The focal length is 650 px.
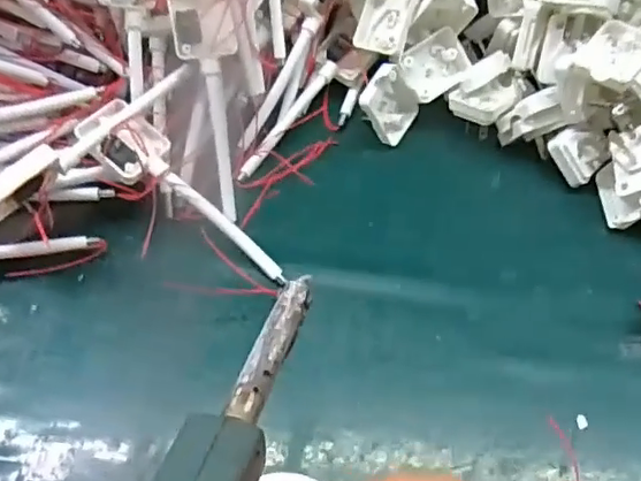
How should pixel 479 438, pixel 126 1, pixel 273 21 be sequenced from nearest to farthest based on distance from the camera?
pixel 479 438, pixel 126 1, pixel 273 21

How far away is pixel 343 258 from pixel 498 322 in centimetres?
10.7

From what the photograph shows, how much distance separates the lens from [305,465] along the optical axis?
13.81 inches

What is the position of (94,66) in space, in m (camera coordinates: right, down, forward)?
(-0.146, -0.113, 0.440)

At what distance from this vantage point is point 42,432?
0.365 meters

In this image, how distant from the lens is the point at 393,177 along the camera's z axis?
0.454 metres

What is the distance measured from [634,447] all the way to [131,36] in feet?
1.273

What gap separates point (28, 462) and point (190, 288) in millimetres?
126

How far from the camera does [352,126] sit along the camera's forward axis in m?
0.477

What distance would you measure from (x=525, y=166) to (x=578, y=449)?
0.668ft

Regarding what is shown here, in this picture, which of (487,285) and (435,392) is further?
(487,285)

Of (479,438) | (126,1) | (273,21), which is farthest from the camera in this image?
(273,21)

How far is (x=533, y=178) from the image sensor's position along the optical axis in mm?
461

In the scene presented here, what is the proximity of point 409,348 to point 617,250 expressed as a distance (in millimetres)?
164

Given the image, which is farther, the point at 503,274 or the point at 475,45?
the point at 475,45

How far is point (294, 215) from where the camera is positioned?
1.418 feet

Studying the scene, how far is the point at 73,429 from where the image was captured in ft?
1.204

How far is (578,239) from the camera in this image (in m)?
0.436

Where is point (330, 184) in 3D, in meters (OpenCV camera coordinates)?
(0.007, -0.038, 0.444)

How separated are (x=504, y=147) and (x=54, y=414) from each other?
339 millimetres

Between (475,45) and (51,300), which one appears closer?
(51,300)

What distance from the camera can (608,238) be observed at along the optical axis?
0.435 metres

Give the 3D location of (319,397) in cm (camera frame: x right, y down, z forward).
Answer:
(0.0, 9.0, 37.3)
